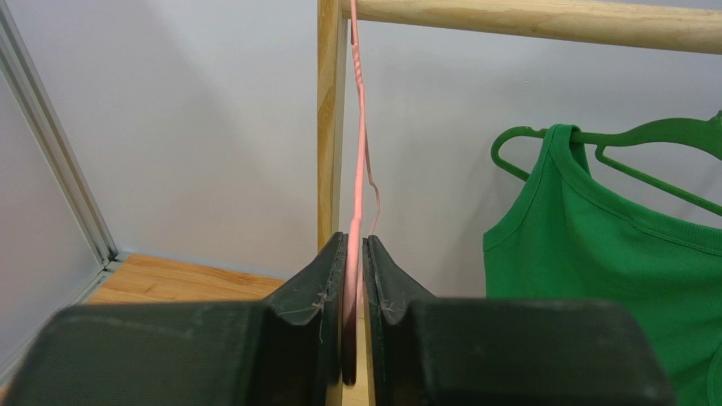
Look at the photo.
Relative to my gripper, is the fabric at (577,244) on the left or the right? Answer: Measured against the claw, the fabric at (577,244) lies right.
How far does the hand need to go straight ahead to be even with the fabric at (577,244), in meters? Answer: Along the gripper's pointing direction, the fabric at (577,244) lies ahead of the fingertips by 0.142 m.
